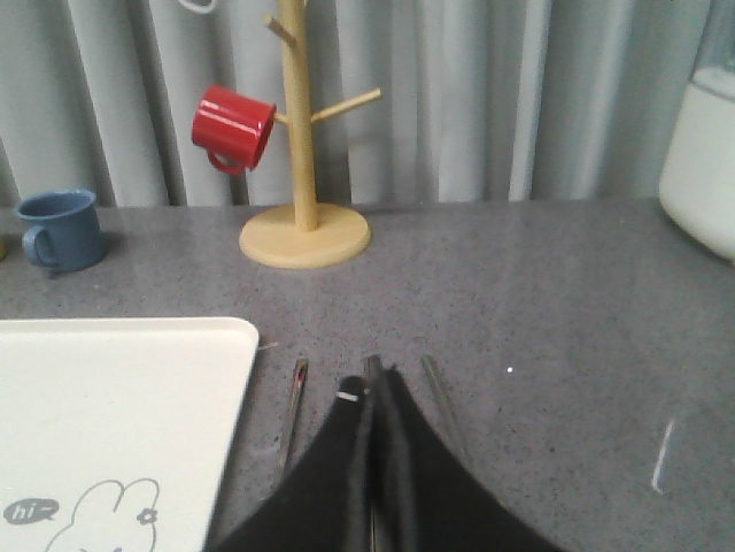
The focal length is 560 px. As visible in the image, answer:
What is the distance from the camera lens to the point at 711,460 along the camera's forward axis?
365 millimetres

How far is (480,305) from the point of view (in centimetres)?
52.2

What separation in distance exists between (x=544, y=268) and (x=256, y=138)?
31.9 cm

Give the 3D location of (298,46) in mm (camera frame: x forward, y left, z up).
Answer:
(535, 62, 203)

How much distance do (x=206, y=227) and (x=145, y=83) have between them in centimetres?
19.6

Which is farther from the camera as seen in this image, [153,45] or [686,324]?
[153,45]

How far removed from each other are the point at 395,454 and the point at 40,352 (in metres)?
0.474

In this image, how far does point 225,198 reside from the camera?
740 mm

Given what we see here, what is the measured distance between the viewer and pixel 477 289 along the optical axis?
545 millimetres

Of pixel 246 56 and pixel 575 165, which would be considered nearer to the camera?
pixel 246 56

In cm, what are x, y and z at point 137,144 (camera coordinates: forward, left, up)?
(70.9, 28.3, 14.7)

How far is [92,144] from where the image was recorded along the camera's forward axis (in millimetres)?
734

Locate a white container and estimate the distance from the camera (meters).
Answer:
(703, 151), 0.553 meters

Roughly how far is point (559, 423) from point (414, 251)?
0.869 ft

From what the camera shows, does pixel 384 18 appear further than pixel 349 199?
No

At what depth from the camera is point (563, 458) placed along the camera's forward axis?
369 mm

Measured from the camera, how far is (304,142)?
0.585 metres

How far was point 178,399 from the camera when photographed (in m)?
0.419
